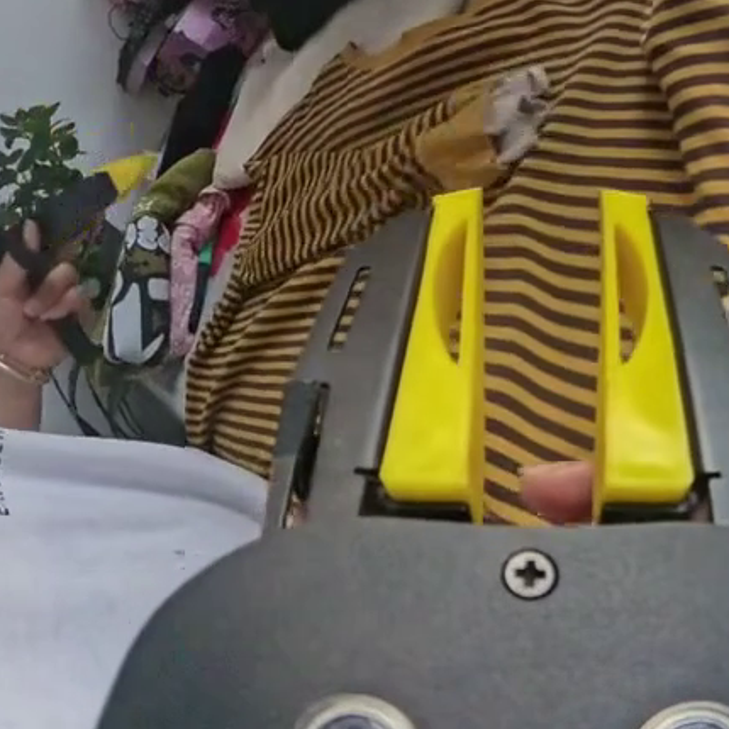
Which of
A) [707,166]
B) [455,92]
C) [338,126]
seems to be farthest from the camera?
[338,126]

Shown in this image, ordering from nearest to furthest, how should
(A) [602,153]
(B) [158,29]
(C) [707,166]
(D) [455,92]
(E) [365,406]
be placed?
(E) [365,406] → (C) [707,166] → (A) [602,153] → (D) [455,92] → (B) [158,29]

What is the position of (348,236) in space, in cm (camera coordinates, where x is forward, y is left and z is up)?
(45.6, 1.8, 12.1)

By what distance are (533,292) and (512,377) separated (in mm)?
54

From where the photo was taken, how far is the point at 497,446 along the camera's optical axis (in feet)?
0.926

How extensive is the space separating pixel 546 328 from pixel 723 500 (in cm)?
22.9

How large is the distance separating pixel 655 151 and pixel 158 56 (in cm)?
143.0

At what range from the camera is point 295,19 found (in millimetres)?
634

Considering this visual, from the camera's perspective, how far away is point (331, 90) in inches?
20.67

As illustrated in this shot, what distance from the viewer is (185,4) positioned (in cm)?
105.3

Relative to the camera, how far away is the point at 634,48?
23.9cm

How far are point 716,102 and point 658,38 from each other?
0.057m

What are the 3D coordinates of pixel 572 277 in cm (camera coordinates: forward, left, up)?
(26.1, -12.2, 4.8)

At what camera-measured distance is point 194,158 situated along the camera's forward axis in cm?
76.9

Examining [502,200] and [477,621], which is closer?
[477,621]

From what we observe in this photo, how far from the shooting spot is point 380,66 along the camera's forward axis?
0.435 metres

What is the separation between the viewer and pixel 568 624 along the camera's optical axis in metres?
0.047

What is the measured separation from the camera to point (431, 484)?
6.9 cm

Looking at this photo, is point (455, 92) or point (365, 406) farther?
point (455, 92)

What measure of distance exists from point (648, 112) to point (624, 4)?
114 millimetres

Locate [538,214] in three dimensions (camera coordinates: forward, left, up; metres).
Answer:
(0.283, -0.111, 0.095)

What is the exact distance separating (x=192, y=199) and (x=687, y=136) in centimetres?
76.6

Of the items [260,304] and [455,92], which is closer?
[455,92]
